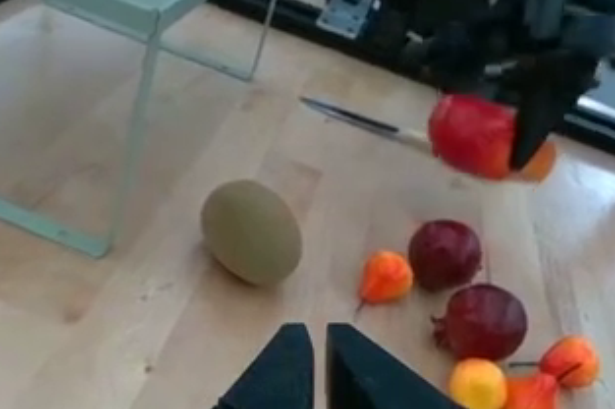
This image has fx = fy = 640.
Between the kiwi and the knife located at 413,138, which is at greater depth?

The knife

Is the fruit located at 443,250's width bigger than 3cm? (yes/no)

Yes

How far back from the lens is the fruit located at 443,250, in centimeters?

Approximately 41.3cm

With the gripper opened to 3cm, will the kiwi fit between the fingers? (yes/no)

No

